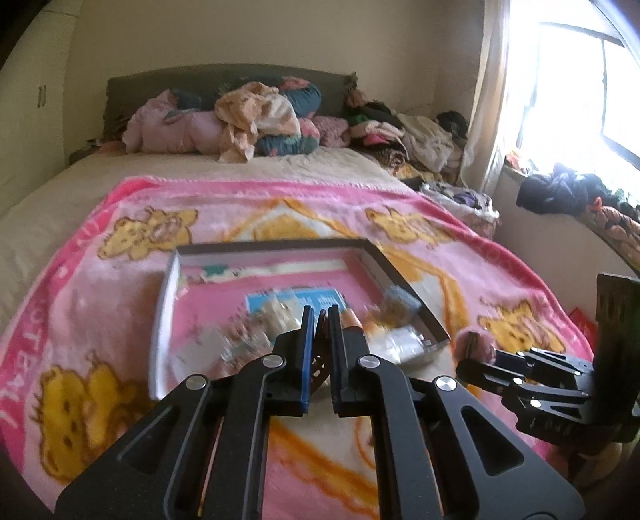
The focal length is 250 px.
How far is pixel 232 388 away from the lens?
6.4 cm

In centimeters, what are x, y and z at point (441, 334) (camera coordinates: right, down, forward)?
(14.0, 9.2, 24.9)

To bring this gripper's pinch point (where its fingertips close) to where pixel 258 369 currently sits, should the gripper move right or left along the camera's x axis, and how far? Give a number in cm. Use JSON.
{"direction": "left", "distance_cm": 2.0}

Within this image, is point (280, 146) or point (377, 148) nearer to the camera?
point (280, 146)

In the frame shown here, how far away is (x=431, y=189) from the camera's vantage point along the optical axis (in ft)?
4.822

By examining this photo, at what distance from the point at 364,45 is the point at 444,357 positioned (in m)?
2.449

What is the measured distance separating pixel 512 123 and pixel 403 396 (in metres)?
2.127

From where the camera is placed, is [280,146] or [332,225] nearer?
[332,225]

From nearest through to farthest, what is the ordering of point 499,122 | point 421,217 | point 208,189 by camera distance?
point 208,189, point 421,217, point 499,122

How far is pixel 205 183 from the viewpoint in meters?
0.607

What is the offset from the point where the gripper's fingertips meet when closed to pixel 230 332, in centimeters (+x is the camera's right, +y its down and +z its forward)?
(-8.5, 4.0, 8.7)

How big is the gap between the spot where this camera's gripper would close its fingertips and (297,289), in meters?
0.196

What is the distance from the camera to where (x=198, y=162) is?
891 mm

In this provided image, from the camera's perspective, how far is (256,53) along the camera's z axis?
1.491 meters

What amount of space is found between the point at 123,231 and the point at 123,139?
1.234 m

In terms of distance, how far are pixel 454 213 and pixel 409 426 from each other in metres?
1.425

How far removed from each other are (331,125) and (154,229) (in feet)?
4.824

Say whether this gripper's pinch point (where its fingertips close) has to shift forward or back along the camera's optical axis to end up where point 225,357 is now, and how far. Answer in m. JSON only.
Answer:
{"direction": "forward", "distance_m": 0.063}

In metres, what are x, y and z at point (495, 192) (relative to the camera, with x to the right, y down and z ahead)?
(1.354, -0.479, 1.500)

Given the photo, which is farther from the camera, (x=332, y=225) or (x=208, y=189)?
(x=208, y=189)

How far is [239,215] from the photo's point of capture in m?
0.480

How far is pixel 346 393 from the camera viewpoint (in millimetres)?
67

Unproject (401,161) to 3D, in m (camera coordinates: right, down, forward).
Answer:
(0.557, -0.627, 1.522)

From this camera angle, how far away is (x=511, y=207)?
1357 millimetres

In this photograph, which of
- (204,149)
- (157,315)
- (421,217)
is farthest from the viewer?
(204,149)

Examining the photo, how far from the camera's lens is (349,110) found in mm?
1713

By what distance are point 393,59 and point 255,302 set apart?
8.236 feet
